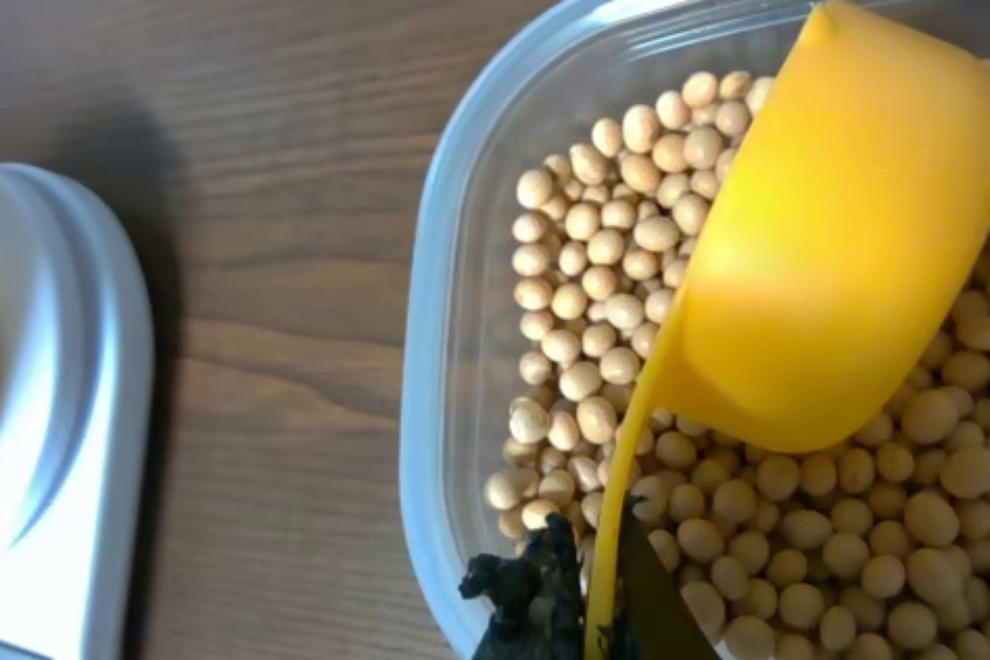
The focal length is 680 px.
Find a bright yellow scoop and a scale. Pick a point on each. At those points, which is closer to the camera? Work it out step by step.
Bright yellow scoop: at (857, 203), depth ≈ 8.4 cm
Scale: at (17, 558), depth ≈ 21.7 cm
Comparison: 8.4 < 21.7
Closer to the camera: bright yellow scoop
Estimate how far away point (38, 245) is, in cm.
20.9
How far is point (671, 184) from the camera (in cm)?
11.4
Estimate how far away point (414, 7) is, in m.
0.211
